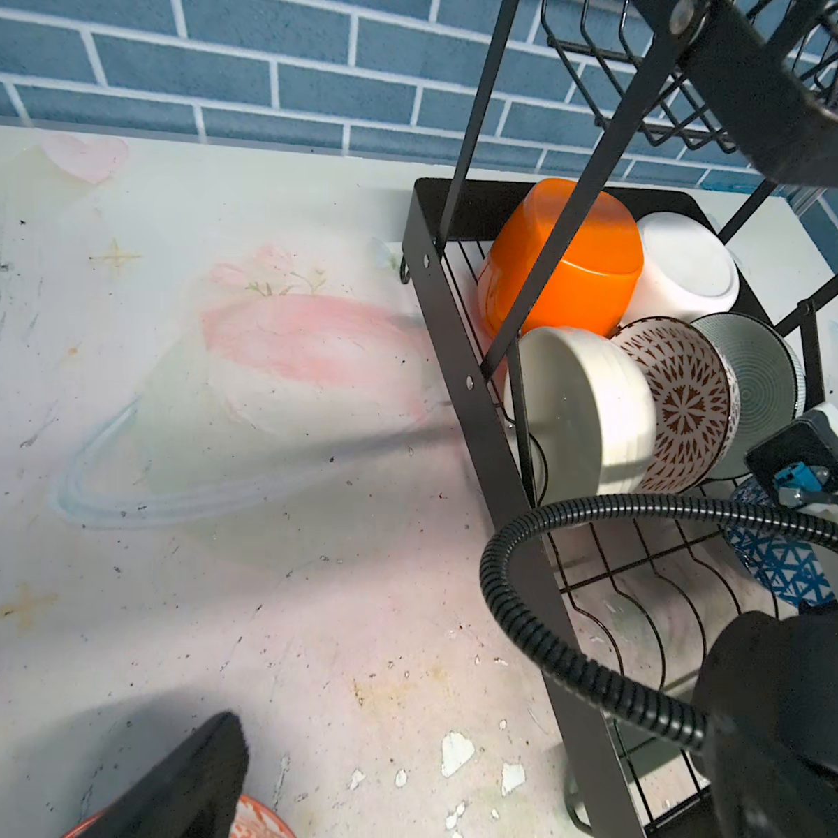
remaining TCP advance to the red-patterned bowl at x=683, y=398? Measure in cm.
About 21.6 centimeters.
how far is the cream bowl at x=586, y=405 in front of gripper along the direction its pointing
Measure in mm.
About 162 millimeters.
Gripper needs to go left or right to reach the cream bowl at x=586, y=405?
Right.
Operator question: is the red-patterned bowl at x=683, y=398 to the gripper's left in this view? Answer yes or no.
No.
